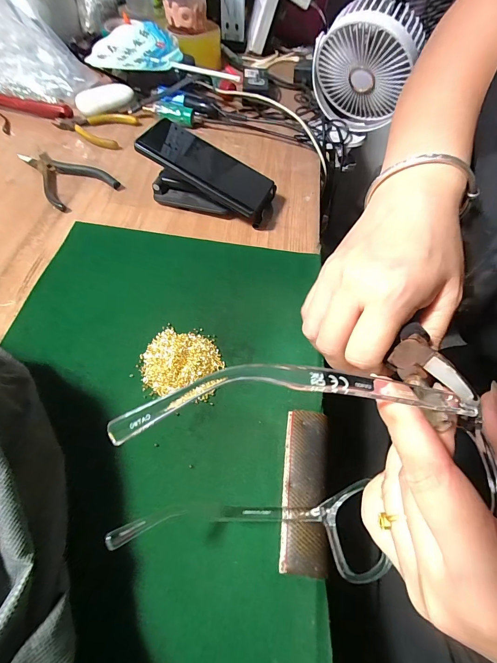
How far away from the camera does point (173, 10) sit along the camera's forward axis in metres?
0.549

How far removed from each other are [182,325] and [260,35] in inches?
27.40

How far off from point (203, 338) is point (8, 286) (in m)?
0.225

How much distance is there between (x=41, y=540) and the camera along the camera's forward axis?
0.624ft

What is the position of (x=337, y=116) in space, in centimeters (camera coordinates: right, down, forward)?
(15.3, -36.8, 52.9)

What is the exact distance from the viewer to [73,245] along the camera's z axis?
37.3 centimetres

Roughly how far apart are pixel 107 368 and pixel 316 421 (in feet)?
0.667

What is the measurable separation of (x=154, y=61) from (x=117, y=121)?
119 millimetres

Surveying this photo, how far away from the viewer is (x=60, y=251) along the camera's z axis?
367mm

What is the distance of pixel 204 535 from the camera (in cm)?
23.3

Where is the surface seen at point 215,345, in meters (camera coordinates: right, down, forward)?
(-0.034, 0.014, 0.311)

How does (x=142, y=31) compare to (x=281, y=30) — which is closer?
(x=142, y=31)

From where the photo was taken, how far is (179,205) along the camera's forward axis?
0.407 metres

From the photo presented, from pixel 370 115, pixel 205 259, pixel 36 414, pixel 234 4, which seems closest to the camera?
pixel 36 414

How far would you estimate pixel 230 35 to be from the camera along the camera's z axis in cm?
66.1

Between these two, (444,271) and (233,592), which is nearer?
(444,271)

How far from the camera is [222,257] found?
1.222ft

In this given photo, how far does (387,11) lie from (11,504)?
0.606 m

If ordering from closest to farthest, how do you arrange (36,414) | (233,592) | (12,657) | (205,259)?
1. (12,657)
2. (233,592)
3. (36,414)
4. (205,259)

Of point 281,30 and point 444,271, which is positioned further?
point 281,30

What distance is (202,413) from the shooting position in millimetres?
278

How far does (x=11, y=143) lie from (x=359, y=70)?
20.65 inches

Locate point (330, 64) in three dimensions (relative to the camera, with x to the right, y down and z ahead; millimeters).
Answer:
(119, -388, 449)
